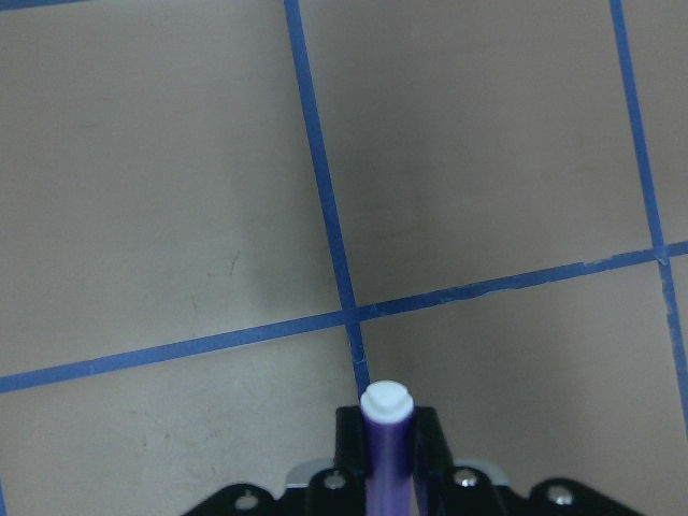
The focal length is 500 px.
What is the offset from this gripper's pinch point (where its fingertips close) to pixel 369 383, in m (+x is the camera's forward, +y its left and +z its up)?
(0.184, -0.003, -0.028)

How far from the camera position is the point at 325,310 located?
341 millimetres

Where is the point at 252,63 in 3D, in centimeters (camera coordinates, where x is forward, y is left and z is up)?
(33.6, 6.4, 13.2)

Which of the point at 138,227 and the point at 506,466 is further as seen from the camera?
the point at 506,466

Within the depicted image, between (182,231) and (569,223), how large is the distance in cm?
27.4

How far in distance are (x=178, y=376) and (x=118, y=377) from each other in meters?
0.038

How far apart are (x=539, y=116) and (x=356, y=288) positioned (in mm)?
183

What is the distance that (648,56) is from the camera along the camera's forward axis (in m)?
0.376

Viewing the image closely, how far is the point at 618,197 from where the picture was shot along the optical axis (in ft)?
1.217

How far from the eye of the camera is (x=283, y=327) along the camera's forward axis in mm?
337

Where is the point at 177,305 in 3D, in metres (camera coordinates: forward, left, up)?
(0.328, 0.111, -0.030)

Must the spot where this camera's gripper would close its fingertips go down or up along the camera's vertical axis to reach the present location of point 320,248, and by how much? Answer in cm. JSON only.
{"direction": "up", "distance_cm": 6.5}

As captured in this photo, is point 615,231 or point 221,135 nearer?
point 221,135

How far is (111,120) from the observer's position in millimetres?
324

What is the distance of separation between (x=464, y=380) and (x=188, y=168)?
23.9 centimetres

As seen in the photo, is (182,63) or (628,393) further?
(628,393)

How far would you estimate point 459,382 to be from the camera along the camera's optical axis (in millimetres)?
353

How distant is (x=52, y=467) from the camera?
12.46 inches

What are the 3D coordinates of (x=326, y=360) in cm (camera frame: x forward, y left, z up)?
(34.0, 1.4, -6.9)

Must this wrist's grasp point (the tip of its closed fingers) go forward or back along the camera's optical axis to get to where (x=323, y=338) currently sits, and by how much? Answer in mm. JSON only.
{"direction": "forward", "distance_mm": 180}

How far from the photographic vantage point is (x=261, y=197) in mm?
336

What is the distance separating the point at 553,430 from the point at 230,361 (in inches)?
9.27

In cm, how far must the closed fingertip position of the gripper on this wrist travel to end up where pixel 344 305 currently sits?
18.5

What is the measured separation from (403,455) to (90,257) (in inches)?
10.08

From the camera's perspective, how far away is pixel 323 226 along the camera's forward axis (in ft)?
1.120
